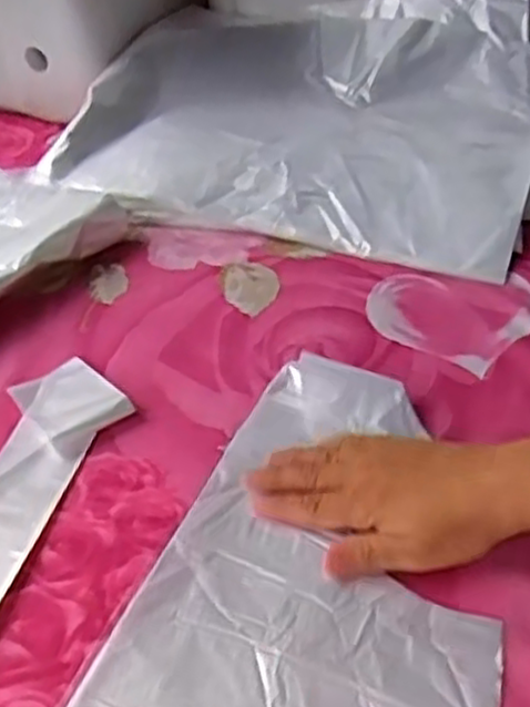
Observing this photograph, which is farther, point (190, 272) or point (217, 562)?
point (190, 272)

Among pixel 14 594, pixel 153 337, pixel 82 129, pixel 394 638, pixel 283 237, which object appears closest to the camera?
pixel 394 638

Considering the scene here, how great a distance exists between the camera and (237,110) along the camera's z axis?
0.758 metres

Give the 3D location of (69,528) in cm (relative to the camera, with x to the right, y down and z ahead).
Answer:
(-11.2, 10.1, 48.1)

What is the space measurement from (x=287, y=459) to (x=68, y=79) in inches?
19.10

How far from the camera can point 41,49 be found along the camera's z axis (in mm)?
779

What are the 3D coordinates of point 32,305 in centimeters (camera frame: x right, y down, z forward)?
(-17.3, -3.6, 63.0)

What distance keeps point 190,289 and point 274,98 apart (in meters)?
0.249

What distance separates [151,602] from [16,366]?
22.1cm

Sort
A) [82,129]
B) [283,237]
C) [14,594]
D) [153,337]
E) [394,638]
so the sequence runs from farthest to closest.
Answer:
[82,129] > [283,237] > [153,337] > [14,594] > [394,638]

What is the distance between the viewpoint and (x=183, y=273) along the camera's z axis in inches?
25.59

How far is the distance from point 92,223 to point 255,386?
0.661ft

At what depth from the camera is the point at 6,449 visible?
0.523 meters

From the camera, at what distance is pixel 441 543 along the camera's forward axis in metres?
0.421

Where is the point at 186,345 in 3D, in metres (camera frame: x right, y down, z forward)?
(-0.055, -0.006, 0.586)

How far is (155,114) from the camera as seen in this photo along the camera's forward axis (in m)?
0.748

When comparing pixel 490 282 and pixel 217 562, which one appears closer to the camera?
pixel 217 562

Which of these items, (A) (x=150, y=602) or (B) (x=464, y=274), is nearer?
(A) (x=150, y=602)

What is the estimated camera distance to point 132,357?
58.2 cm

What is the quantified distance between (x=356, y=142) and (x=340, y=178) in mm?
54

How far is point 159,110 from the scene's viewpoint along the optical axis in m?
0.750

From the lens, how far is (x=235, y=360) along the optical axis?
0.575m

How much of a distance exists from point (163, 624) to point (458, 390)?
241 millimetres
